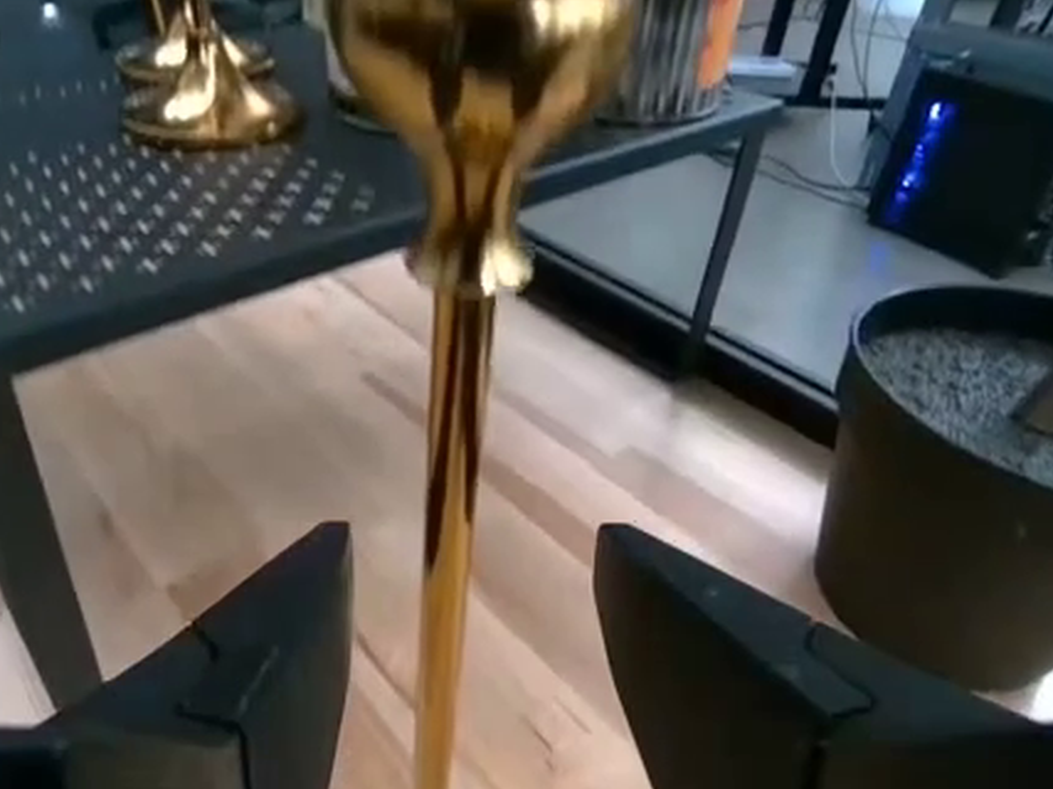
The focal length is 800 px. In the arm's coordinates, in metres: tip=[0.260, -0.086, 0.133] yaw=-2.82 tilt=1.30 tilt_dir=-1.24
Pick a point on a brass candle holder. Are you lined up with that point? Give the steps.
Brass candle holder: at (482, 53)
Where the gripper would land if lowered vertically: below the picture
Error right in the picture ≈ -0.003 m
Error up in the picture ≈ -0.007 m (as if seen from straight overhead; perspective puts the point's pixel above the landing spot)
Picture right, in the arm's axes = (cos(yaw), sin(yaw)) = (cos(-2.82), sin(-2.82)) = (-0.949, -0.316)
Picture up, in the arm's axes = (-sin(yaw), cos(yaw)) = (0.316, -0.949)
Move = error right × picture right + error up × picture up = -0.003 × (-0.949, -0.316) + (-0.007) × (0.316, -0.949) = (0.001, 0.008) m
New position = tip + move = (0.260, -0.086) + (0.001, 0.008) = (0.261, -0.078) m
Distance to move = √(0.001² + 0.008²) = 0.008 m
Lined up (within 0.02 m)? 0.008 < 0.02, so yes
